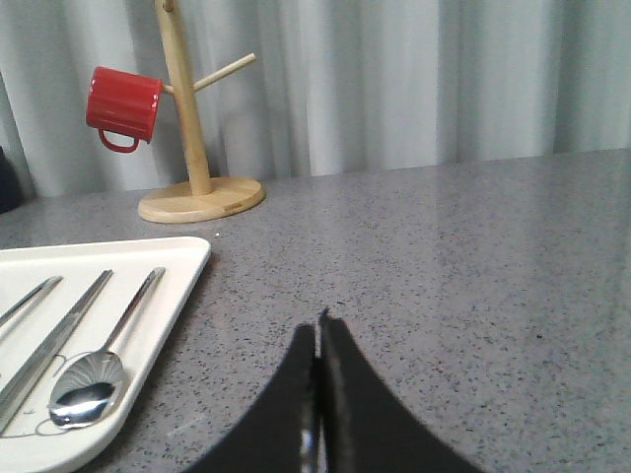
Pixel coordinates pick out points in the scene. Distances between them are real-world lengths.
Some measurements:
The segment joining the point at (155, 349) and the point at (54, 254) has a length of 227 mm.
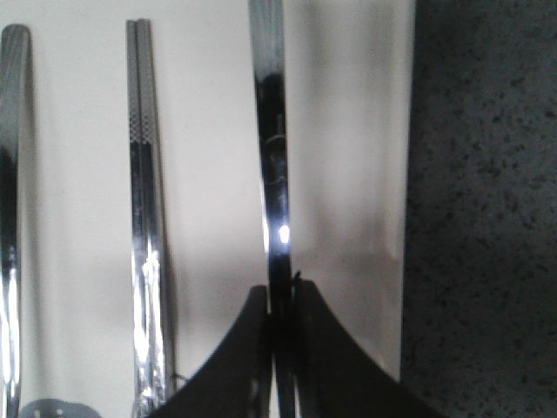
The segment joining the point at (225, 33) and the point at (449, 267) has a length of 104 mm.
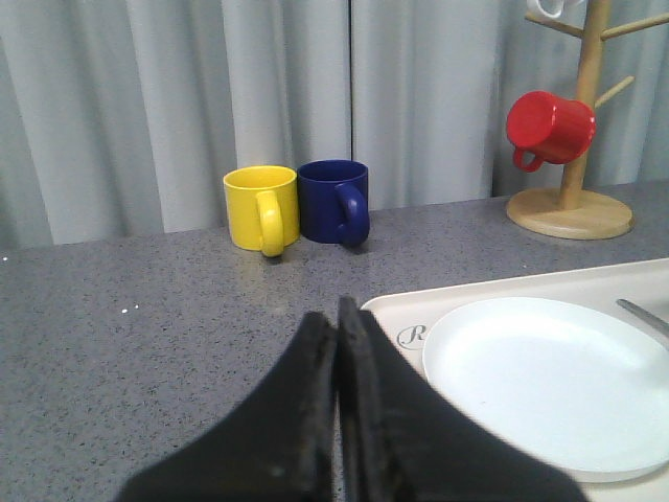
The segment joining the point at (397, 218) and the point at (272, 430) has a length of 631 mm.
